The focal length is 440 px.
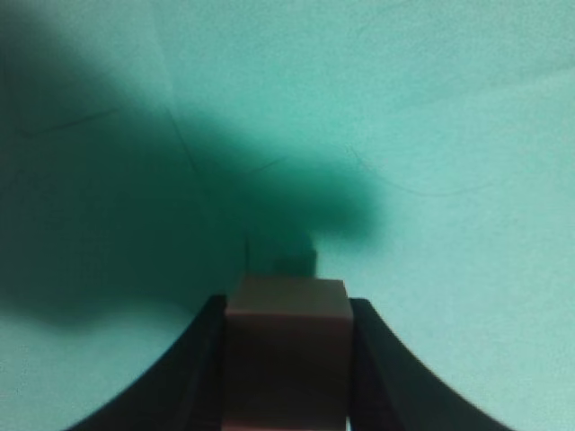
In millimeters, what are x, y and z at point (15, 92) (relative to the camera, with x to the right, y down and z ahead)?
(-82, -32, 133)

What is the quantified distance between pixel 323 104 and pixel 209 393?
86 millimetres

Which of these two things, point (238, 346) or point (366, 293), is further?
point (366, 293)

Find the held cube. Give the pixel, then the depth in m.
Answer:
[287,345], 0.102 m

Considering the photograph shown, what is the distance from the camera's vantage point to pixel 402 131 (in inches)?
5.35

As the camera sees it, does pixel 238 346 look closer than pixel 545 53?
Yes

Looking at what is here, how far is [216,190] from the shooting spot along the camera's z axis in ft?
0.454

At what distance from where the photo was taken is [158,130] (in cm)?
13.6

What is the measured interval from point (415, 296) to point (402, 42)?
80 millimetres

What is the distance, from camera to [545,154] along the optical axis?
137mm

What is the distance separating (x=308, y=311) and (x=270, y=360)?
0.047 ft

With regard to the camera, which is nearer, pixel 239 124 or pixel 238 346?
pixel 238 346

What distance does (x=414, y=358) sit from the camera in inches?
3.45

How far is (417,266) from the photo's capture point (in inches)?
5.62

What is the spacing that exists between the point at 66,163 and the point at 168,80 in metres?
0.041

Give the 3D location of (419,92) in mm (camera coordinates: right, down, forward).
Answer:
(39, -32, 134)

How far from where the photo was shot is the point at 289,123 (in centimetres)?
13.5

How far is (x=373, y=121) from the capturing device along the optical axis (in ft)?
0.445
